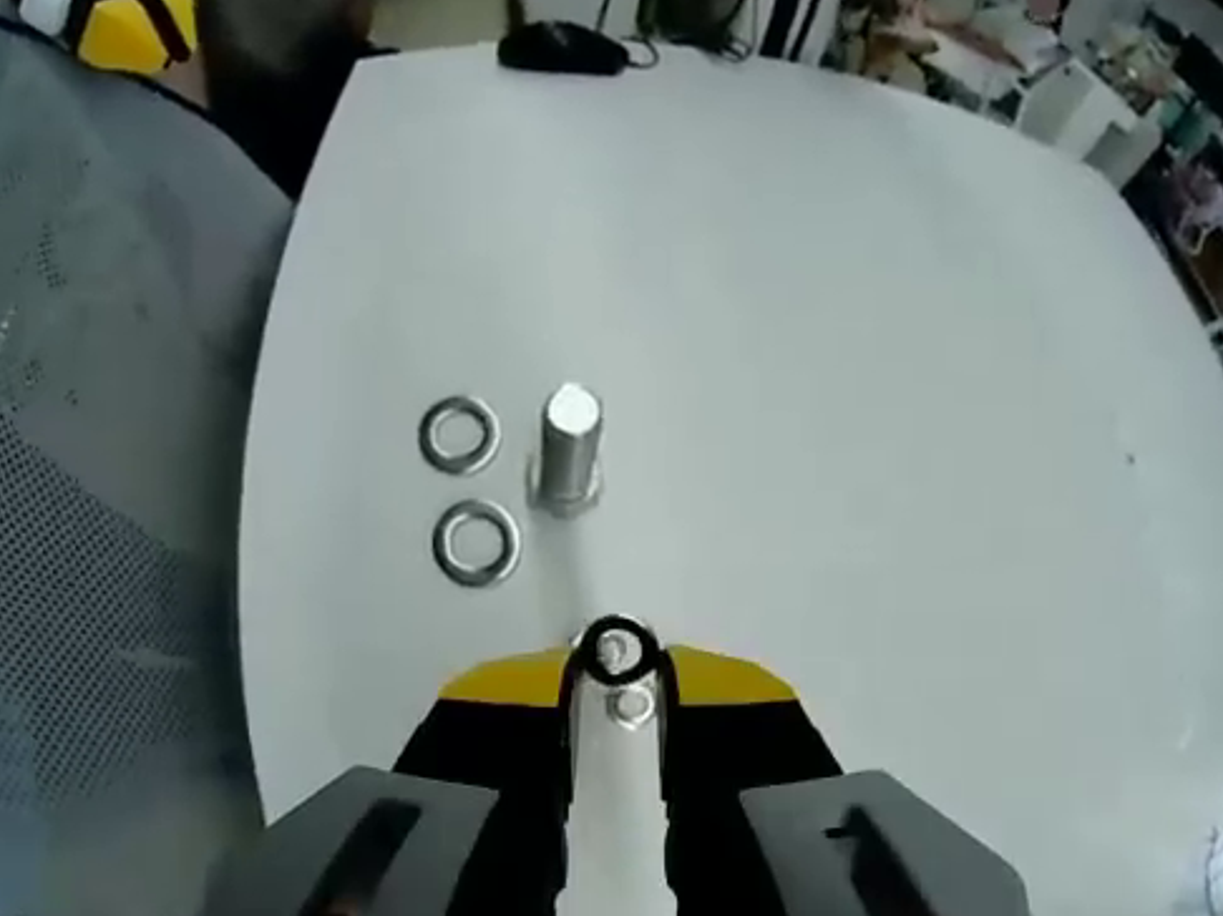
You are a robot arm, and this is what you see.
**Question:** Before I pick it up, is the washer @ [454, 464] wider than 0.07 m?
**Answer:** no

